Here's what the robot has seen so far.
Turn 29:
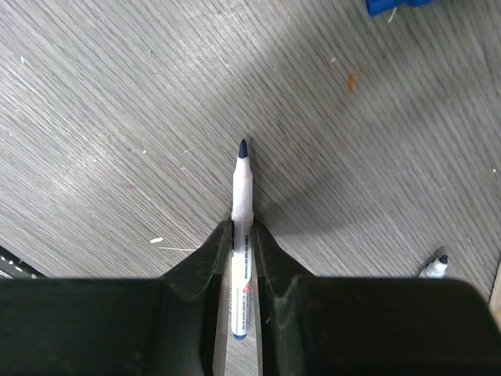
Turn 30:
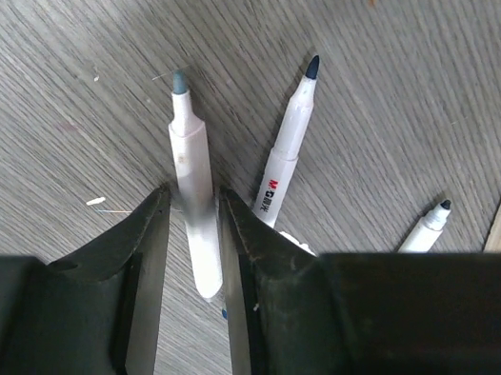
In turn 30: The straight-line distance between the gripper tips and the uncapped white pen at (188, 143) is 3.1 centimeters.
